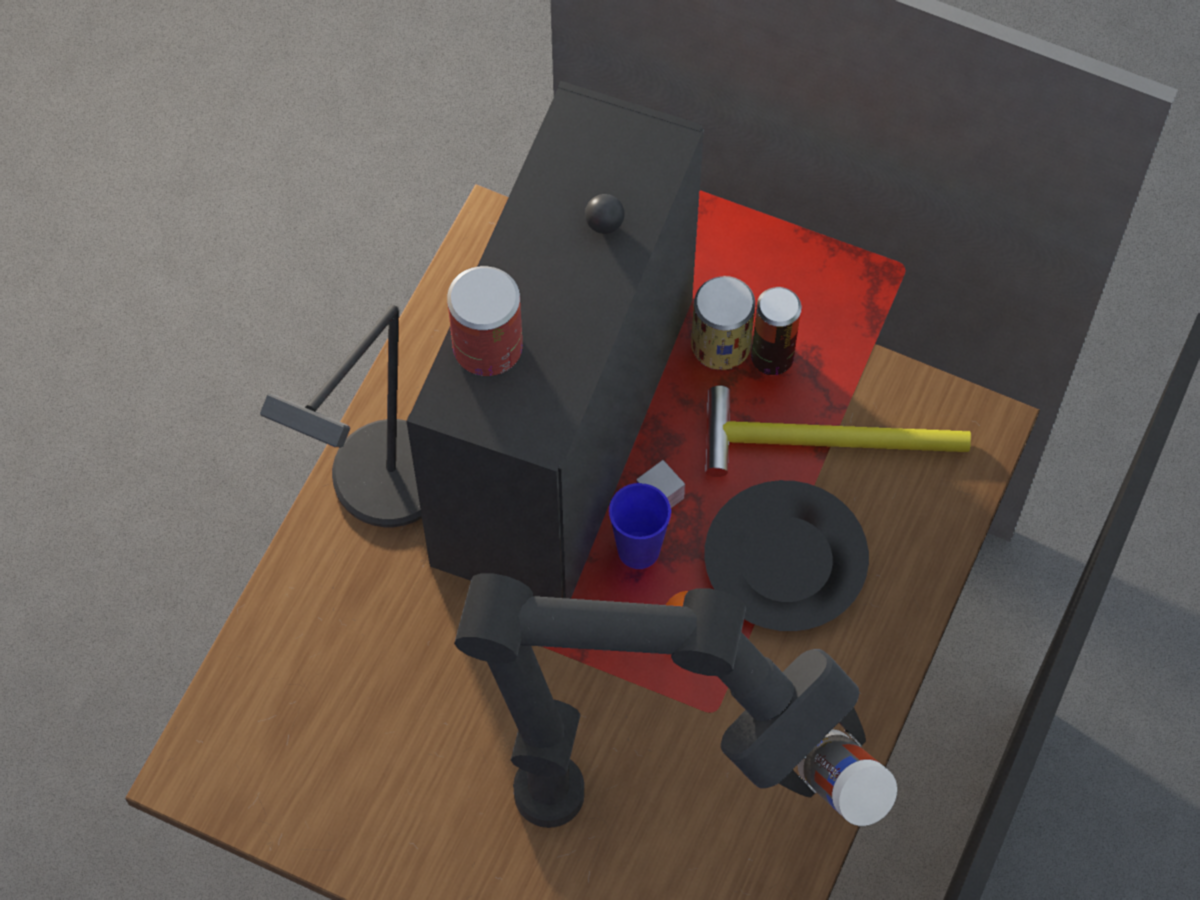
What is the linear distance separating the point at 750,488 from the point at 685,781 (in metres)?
0.370

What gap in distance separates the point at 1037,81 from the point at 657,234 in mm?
532

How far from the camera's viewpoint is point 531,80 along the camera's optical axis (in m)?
4.301

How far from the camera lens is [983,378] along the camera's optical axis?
3.514 meters

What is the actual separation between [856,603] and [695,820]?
328 millimetres

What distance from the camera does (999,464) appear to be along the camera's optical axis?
2.976 metres

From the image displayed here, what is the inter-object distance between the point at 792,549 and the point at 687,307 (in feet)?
1.129

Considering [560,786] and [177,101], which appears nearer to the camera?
[560,786]

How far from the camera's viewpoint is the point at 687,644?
236.2 cm

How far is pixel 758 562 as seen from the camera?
2.915 m

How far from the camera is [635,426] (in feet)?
9.689

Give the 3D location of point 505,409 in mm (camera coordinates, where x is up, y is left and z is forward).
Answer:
(42, 99, 2576)

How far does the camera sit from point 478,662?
2.865 m

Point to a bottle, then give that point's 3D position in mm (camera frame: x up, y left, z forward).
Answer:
[849, 779], at (-325, -246, 2426)

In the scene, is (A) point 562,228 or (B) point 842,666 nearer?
(A) point 562,228

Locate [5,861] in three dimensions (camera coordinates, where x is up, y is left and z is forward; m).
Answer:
(-0.617, 0.891, 3.690)

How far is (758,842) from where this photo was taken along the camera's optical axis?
2.770 m

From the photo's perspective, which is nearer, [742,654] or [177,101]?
[742,654]

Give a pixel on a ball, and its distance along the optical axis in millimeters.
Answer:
[604, 214], 2634 millimeters
